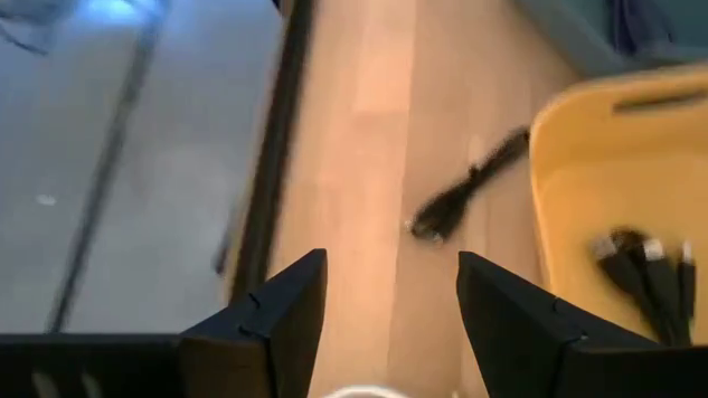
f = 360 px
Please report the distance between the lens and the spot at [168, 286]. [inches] Its depth is about 50.1in.
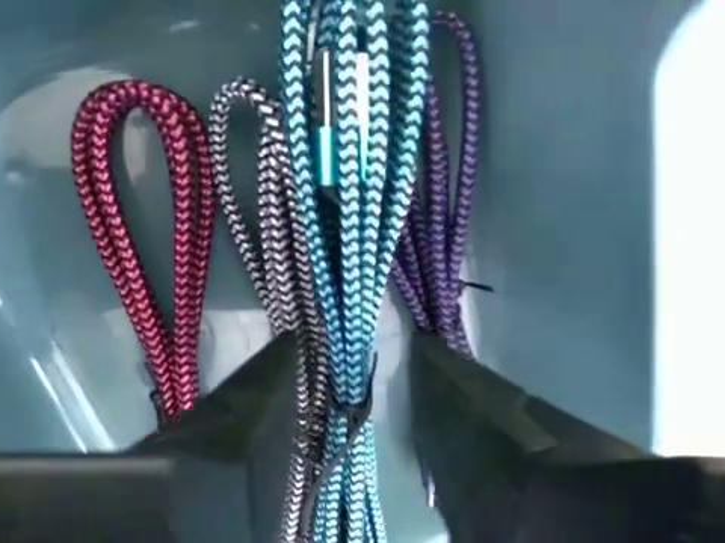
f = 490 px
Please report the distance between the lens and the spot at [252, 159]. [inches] Its depth is about 4.1in.
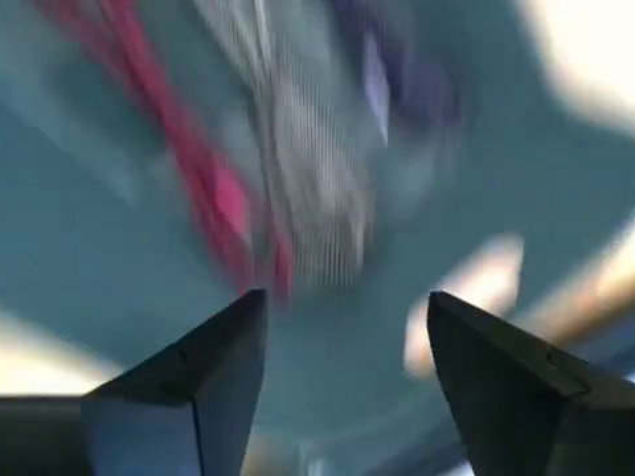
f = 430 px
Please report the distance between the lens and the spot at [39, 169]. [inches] Its depth is about 5.7in.
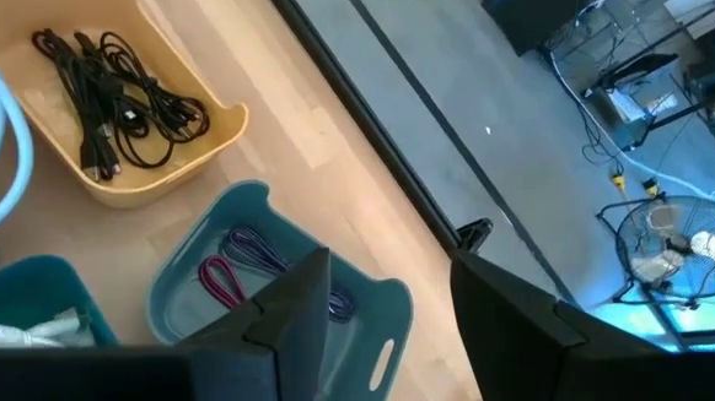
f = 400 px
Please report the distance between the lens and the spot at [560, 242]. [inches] Its depth is about 82.0in.
